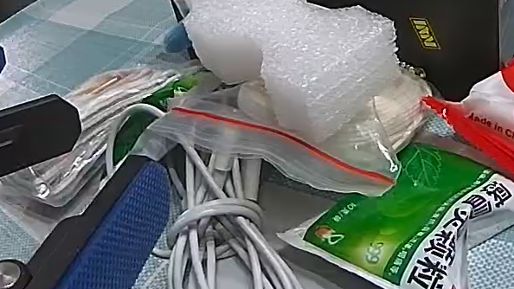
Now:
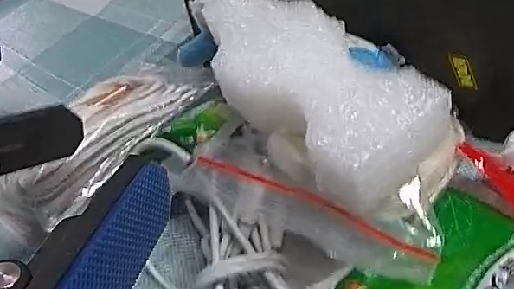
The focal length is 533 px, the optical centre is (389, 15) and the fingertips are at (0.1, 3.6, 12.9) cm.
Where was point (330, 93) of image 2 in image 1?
[286, 34]
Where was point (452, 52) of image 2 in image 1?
[413, 14]
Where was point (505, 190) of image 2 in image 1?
[469, 135]
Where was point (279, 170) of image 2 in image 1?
[246, 115]
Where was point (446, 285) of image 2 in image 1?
[411, 223]
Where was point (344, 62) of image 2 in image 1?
[300, 9]
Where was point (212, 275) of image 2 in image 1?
[186, 219]
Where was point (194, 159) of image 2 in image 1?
[169, 112]
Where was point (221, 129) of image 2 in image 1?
[195, 87]
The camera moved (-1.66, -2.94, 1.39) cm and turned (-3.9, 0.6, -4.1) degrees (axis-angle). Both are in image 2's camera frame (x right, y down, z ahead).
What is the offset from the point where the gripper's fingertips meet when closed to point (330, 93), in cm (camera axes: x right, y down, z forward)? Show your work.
Same point in image 1: (286, 34)
Lens distortion: small
Corrected for the turn = (286, 34) rotated by (3.9, -0.6, 4.1) degrees = (280, -10)
Parallax in y = -10 - 93 = -103 px
Pixels from centre = -10 - 15 = -25 px
Depth = (focal length * move down - pixels from centre * move ahead) / parallax = (533 * (-2.94) - (-25) * 1.39) / (-103) = (-1567.02 - (-34.75)) / (-103) = -1532.27 / (-103) = 14.9 cm
Right of the camera = (x - centre x) * depth / focal length = (330 - 389) * 14.9 / 533 = -1.6 cm
Down from the camera = (y - centre y) * depth / focal length = (93 - 15) * 14.9 / 533 = 2.2 cm
From the fingertips = (right, down, depth) - fingertips = (-1.6, 2.2, 14.9) - (0.1, 3.6, 12.9) = (-1.7, -1.4, 2.0) cm
Is that point where the fingertips would close? no
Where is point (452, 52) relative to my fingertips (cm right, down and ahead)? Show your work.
Same point in image 1: (413, 14)
Lens distortion: small
Corrected for the turn = (413, 14) rotated by (3.9, -0.6, 4.1) degrees = (409, -21)
Parallax in y = -21 - 52 = -73 px
Pixels from centre = -21 - 15 = -36 px
Depth = (focal length * move down - pixels from centre * move ahead) / parallax = (533 * (-2.94) - (-36) * 1.39) / (-73) = (-1567.02 - (-50.04)) / (-73) = -1516.98 / (-73) = 20.8 cm
Right of the camera = (x - centre x) * depth / focal length = (452 - 389) * 20.8 / 533 = 2.5 cm
Down from the camera = (y - centre y) * depth / focal length = (52 - 15) * 20.8 / 533 = 1.4 cm
From the fingertips = (right, down, depth) - fingertips = (2.5, 1.4, 20.8) - (0.1, 3.6, 12.9) = (2.4, -2.2, 7.9) cm
Is that point where the fingertips would close? no
